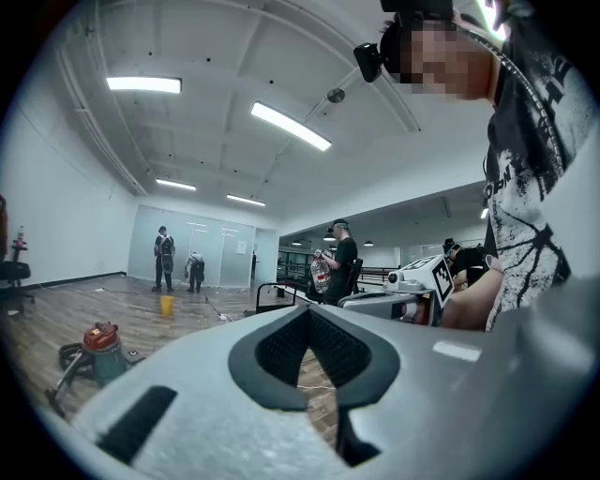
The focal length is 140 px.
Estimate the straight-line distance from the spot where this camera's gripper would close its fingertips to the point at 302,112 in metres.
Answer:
3.04

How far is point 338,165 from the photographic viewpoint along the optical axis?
3439 millimetres

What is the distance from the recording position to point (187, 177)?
396.3 centimetres

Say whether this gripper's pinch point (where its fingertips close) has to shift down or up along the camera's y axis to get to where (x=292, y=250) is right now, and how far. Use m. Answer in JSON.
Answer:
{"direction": "down", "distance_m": 0.570}

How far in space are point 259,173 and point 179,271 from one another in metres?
4.20

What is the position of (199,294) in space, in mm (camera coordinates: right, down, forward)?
(-2855, 1611, 3167)

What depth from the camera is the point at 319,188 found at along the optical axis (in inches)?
161.85

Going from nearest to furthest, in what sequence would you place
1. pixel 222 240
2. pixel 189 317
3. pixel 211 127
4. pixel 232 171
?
pixel 189 317 → pixel 211 127 → pixel 232 171 → pixel 222 240

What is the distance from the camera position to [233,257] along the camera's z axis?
16.125 ft

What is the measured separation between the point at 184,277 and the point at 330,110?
238.00 inches

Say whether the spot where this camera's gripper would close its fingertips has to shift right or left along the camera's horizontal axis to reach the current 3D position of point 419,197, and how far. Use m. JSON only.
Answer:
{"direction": "right", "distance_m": 1.877}

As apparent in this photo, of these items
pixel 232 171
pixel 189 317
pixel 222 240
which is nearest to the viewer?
pixel 189 317

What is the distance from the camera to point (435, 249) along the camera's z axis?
10.869 ft

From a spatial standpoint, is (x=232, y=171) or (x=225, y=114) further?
(x=232, y=171)

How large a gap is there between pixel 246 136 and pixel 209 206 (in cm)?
303.9

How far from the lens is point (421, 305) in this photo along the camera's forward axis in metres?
0.15

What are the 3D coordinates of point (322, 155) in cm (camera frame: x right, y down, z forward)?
(45.5, -199.7, 322.9)

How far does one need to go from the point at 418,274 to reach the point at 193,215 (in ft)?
19.12

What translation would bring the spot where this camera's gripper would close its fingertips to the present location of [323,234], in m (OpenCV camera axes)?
(0.821, -0.087, 5.914)

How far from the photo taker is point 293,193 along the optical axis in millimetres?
5200

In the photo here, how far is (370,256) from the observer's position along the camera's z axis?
505.2 cm

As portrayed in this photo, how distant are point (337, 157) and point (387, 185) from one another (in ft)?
4.90

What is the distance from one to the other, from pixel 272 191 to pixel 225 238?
2.46m

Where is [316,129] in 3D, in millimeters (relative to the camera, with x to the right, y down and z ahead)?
(241, -2167, 2506)

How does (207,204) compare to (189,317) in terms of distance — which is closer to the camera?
(189,317)

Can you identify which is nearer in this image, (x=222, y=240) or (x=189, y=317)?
(x=189, y=317)

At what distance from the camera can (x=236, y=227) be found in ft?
16.79
